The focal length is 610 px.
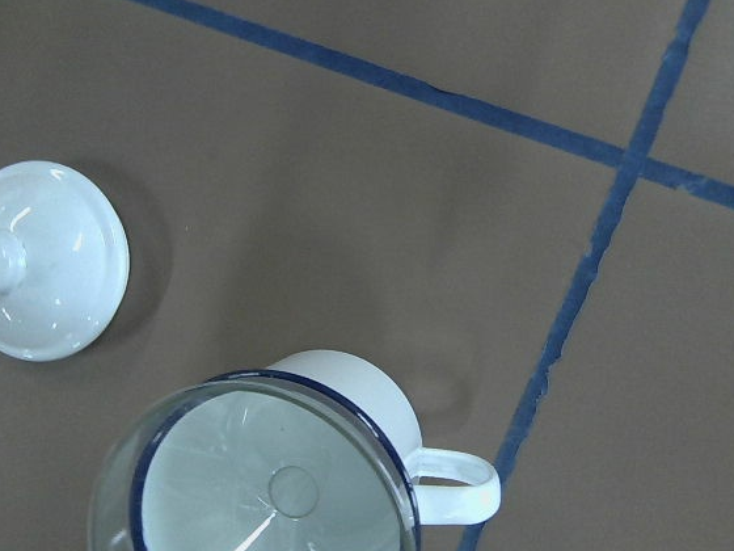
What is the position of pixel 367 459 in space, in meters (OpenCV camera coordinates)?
(0.000, 0.064, 0.212)

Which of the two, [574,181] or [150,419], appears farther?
[574,181]

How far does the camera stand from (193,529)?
0.782 ft

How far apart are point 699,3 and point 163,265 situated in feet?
0.95

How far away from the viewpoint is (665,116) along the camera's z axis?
0.918ft

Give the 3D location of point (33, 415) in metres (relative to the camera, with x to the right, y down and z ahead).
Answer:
(-0.192, 0.080, 0.345)

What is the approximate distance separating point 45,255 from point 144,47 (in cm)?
12.3

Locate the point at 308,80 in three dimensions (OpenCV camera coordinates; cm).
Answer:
(-3.0, -10.0, 31.0)

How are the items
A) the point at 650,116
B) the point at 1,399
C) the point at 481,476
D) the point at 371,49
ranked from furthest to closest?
the point at 1,399 → the point at 371,49 → the point at 650,116 → the point at 481,476

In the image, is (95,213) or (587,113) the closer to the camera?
(587,113)

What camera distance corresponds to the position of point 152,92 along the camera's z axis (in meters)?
0.33

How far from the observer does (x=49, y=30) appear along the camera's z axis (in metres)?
0.34

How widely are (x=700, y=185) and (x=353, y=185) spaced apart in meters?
0.16

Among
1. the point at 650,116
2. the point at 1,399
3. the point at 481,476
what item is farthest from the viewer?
the point at 1,399

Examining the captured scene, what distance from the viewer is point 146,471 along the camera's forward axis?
23.4 cm

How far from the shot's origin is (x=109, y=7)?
0.33 m

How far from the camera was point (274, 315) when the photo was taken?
31.8cm

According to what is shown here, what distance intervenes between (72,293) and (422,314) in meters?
0.18

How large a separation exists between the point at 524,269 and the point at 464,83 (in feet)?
0.31

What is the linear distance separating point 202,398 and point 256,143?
0.15 m

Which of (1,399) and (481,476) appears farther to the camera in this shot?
(1,399)

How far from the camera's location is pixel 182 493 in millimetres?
237

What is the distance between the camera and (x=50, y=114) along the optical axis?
0.34 meters
